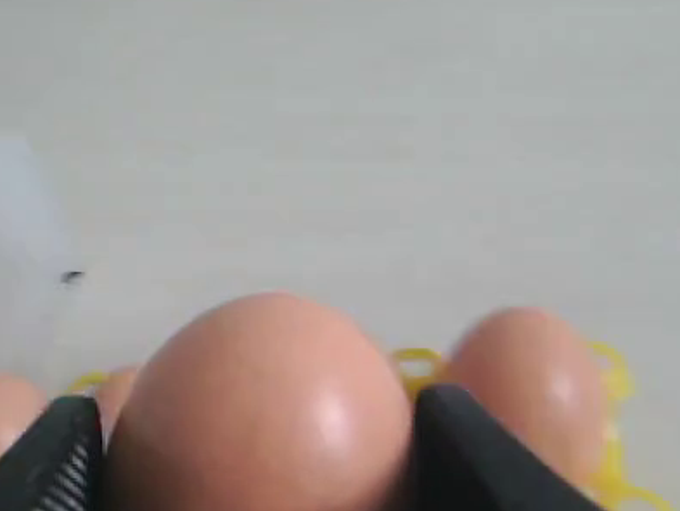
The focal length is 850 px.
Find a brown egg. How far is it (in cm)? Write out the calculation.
Position in the image: (256, 459)
Edge pixels: (106, 480), (409, 480)
Apparent span = 409 - 106 = 303 px
Actual span ≈ 3.7 cm
Depth = focal length · actual span / apparent span = 850 · 3.7 / 303 = 10.4 cm
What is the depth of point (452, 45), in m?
0.411
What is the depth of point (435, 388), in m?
0.115
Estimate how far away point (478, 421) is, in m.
0.104
